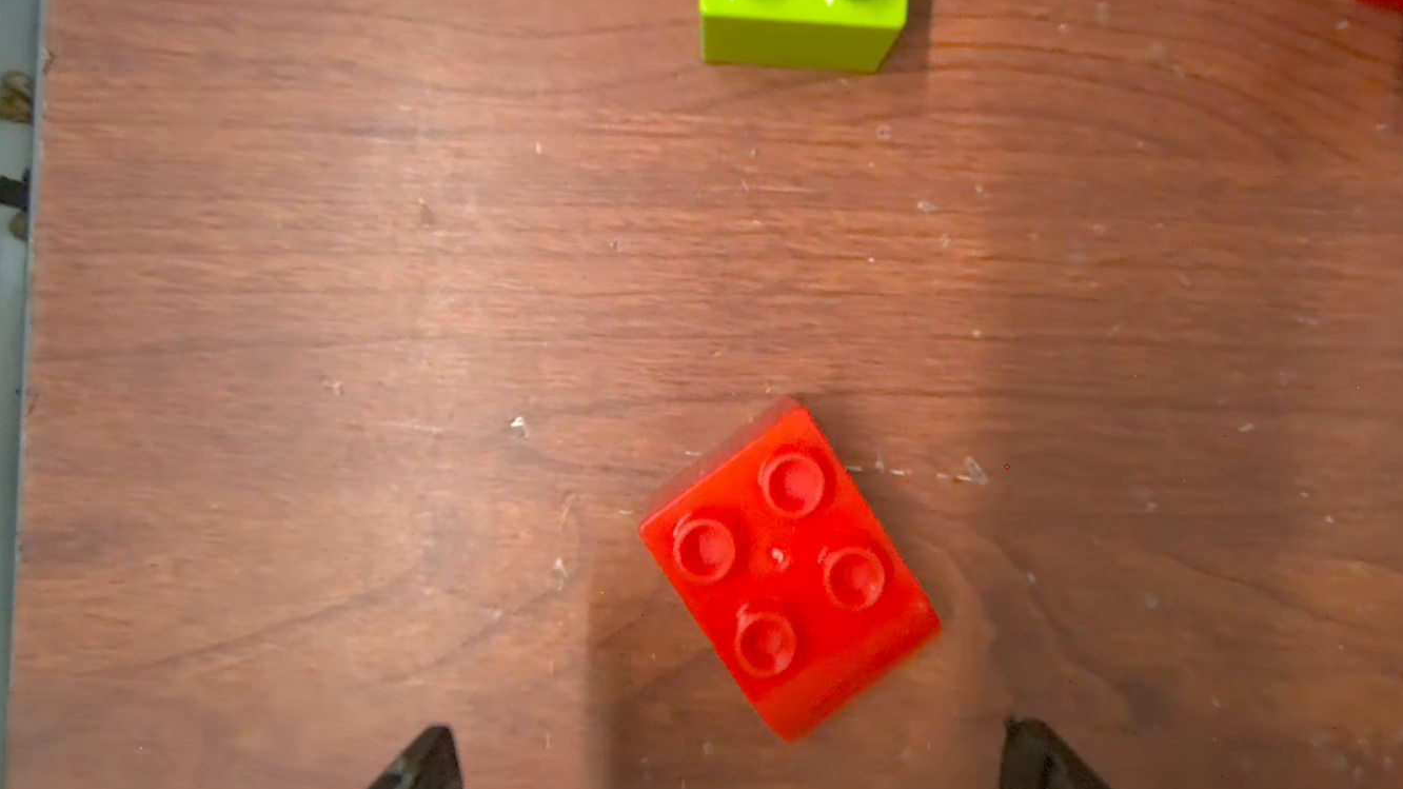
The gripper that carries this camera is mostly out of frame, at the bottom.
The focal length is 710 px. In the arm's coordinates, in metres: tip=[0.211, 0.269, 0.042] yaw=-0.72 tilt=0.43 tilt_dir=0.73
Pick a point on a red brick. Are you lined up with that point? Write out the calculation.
Red brick: pixel (788, 569)
Where the gripper would land: (738, 710)
Error right in the picture ≈ 0.007 m
Error up in the picture ≈ 0.021 m
Picture right, in the arm's axes = (cos(yaw), sin(yaw)) = (cos(-0.72), sin(-0.72)) = (0.752, -0.659)
Picture up, in the arm's axes = (-sin(yaw), cos(yaw)) = (0.659, 0.752)
Move = error right * picture right + error up * picture up = 0.007 * (0.752, -0.659) + 0.021 * (0.659, 0.752) = (0.019, 0.011) m
Target = tip + move = (0.211, 0.269) + (0.019, 0.011) = (0.230, 0.280) m
Distance to move = sqrt(0.019^2 + 0.011^2) = 0.022 m
Lined up (within 0.02 m)? 0.022 >= 0.02, so no
